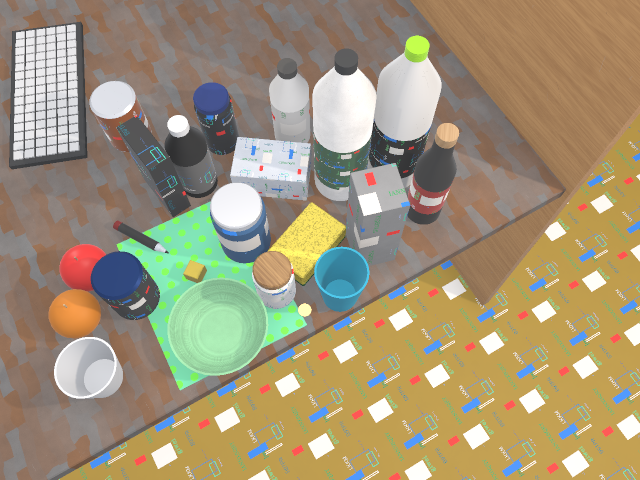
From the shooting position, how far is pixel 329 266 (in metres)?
0.943

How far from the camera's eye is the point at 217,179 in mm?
1066

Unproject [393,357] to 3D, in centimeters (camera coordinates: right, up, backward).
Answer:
(18.7, -30.0, -158.8)

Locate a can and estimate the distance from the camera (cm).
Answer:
(116, 109), 99.6 cm

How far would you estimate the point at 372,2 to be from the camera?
122.6 centimetres

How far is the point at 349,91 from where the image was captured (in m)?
0.811

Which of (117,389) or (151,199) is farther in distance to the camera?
(151,199)

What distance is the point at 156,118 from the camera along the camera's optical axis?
3.674ft

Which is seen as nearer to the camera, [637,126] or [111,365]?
[111,365]

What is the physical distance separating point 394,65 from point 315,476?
1.028 m

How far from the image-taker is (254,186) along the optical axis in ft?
3.364

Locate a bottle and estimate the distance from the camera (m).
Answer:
(433, 176), 0.897 m

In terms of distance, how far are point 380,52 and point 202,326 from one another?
61.0 cm

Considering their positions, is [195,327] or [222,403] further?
[222,403]

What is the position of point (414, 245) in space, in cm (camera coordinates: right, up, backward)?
(15.5, -0.9, -102.0)

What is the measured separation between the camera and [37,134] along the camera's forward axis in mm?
1088

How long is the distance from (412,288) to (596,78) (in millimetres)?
876

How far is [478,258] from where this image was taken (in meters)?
1.518

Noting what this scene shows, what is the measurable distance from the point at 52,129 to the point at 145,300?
39.0cm
